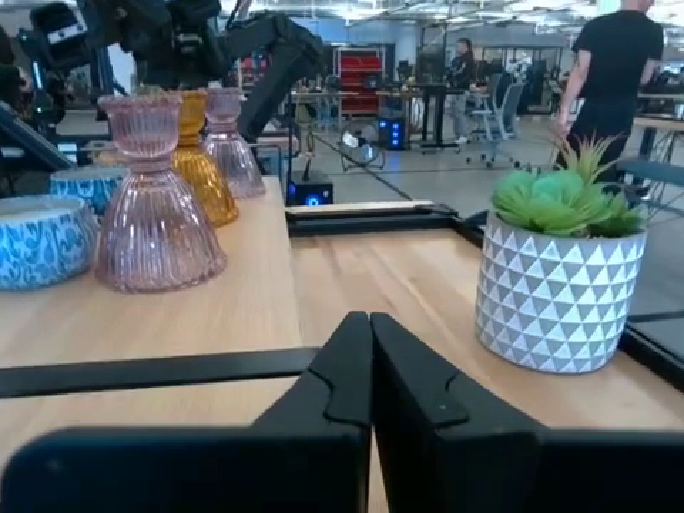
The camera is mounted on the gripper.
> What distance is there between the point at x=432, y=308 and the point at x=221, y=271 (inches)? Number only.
12.9
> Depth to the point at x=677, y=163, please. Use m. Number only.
3.288
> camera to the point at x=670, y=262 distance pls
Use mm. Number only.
2858
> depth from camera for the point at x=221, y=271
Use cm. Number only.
24.5
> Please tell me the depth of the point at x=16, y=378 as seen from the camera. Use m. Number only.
0.158
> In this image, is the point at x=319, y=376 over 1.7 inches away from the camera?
yes
